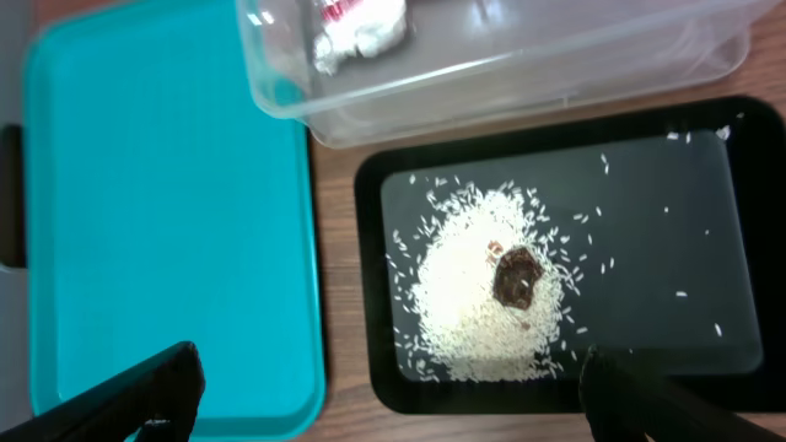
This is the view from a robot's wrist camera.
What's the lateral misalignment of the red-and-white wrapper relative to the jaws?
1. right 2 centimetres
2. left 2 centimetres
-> 2.
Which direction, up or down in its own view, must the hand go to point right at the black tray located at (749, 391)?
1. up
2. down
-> 2.
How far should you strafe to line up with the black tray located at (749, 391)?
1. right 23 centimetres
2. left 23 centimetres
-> 1.
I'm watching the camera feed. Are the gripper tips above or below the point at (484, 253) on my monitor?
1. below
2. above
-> 1.
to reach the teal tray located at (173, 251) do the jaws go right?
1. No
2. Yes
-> 1.
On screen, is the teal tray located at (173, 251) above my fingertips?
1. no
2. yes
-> 2.
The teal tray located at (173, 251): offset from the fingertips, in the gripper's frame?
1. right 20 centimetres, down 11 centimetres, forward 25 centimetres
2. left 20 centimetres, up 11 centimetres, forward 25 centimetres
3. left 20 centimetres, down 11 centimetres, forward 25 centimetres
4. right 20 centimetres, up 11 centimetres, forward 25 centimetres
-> 3.
